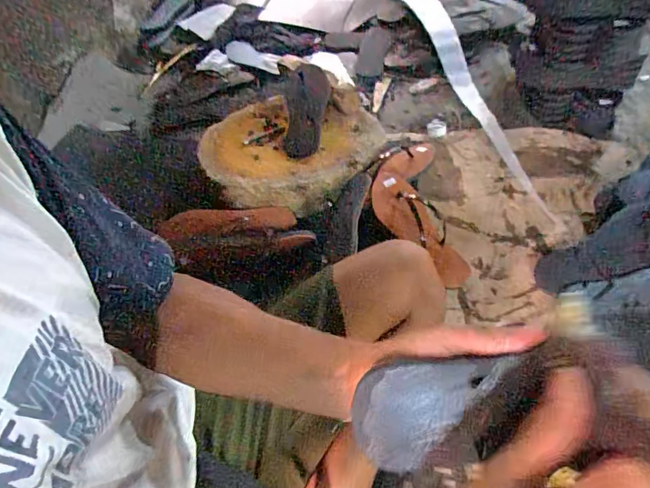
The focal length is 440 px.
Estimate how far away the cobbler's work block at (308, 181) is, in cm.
88.4
